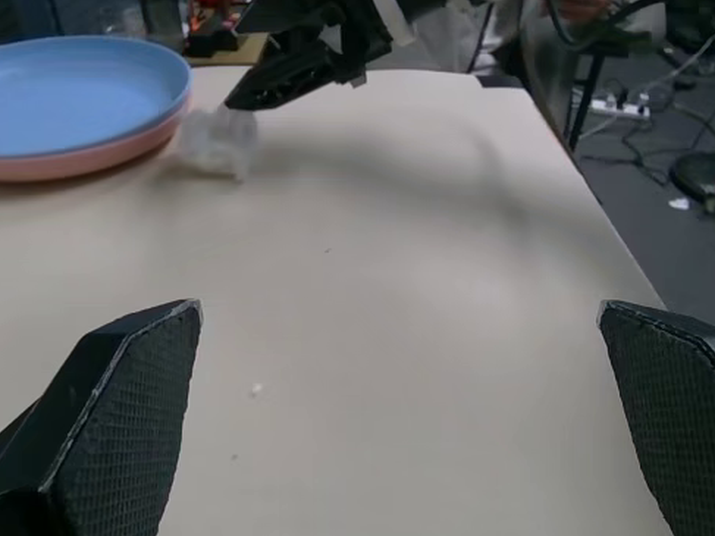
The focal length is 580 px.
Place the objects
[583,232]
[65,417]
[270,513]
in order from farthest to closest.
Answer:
[583,232]
[270,513]
[65,417]

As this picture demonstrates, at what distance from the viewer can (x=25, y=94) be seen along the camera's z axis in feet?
1.49

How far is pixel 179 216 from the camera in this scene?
34.1 centimetres

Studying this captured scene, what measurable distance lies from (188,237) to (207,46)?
851 mm

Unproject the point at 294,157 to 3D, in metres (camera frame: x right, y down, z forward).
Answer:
(-0.043, -0.075, 0.398)

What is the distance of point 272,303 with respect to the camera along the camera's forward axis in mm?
280

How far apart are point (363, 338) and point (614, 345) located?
0.551ft

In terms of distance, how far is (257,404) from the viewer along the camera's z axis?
22.9cm

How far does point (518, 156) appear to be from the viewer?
0.41 meters

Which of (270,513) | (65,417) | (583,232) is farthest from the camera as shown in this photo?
(583,232)

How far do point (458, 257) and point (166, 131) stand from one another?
22.4 centimetres

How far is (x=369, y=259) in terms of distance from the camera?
1.016 ft

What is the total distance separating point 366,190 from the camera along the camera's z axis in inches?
14.35

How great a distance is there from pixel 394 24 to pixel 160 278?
0.624 ft

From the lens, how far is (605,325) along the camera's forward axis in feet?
0.33

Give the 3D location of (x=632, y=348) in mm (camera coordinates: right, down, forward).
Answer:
(44, 13, 93)

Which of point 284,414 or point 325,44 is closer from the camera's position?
point 284,414

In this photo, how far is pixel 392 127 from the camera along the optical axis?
44.2 cm

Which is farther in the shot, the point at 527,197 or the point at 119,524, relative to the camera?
the point at 527,197

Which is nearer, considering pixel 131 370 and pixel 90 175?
pixel 131 370

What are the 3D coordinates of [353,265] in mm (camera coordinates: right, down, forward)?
(-3, -1, 305)

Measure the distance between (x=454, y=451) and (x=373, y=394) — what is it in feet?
0.13

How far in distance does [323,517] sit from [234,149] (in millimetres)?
249
